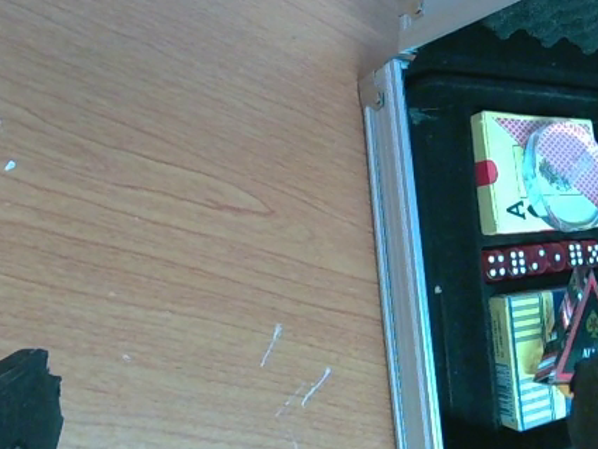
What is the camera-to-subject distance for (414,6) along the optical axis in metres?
0.241

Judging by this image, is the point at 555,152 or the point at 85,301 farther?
the point at 555,152

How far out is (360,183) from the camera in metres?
0.280

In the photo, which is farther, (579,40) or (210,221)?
(579,40)

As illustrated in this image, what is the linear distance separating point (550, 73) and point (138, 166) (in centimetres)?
22.3

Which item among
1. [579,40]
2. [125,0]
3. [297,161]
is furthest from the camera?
[579,40]

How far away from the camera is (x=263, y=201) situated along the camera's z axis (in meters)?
0.255

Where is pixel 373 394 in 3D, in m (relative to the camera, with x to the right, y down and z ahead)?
(0.036, 0.082, 0.273)

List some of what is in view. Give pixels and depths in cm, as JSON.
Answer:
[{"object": "triangular button", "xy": [581, 332], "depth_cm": 28.2}, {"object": "card deck", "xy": [503, 152], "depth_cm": 28.8}]

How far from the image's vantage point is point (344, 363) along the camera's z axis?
267 mm

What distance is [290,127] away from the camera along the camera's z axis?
264 millimetres

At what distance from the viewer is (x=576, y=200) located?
0.301 meters

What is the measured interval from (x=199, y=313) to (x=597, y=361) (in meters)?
0.175

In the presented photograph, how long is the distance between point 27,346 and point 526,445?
0.762 ft

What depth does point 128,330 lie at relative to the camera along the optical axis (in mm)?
223

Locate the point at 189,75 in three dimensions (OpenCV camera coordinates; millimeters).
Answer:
(-49, -67, 243)

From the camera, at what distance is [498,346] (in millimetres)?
283

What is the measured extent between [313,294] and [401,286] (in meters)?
0.042
